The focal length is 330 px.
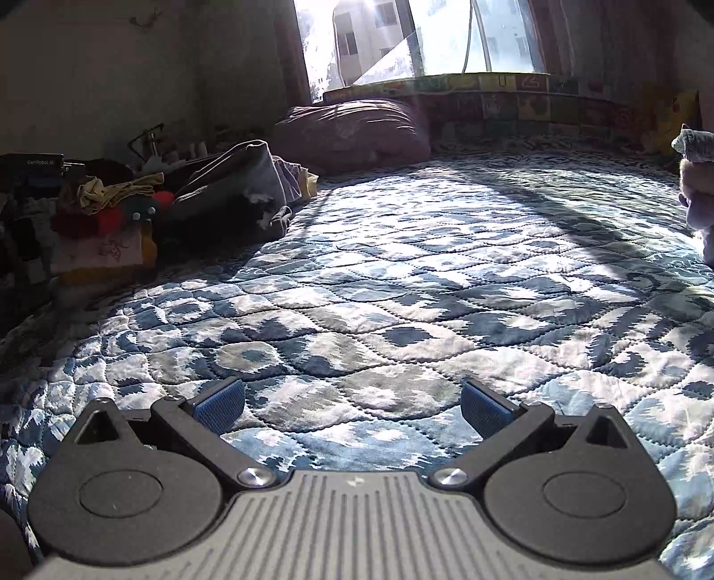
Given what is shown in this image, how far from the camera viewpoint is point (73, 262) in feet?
1.225

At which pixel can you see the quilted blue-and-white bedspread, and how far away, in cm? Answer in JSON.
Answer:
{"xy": [401, 277], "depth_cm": 32.1}

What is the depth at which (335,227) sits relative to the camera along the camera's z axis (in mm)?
505

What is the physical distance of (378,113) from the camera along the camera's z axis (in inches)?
46.15

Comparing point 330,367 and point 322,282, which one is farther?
point 322,282

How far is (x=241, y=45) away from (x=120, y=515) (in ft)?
7.816

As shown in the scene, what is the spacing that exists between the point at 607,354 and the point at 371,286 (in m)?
0.210

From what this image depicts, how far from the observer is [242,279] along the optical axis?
37.9 cm

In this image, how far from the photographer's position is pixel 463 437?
0.493ft

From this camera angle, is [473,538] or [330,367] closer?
[473,538]

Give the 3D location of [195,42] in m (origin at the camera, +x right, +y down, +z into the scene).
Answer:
(-1.106, -1.831, 1.628)

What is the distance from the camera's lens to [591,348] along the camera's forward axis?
0.181 meters

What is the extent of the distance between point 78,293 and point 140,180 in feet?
0.706

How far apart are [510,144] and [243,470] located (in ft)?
5.603

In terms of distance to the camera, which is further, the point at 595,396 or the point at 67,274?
the point at 67,274

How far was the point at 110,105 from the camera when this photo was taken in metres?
1.253

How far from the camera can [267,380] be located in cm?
21.3

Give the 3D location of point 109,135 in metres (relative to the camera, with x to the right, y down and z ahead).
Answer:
(-1.319, -0.898, 1.286)
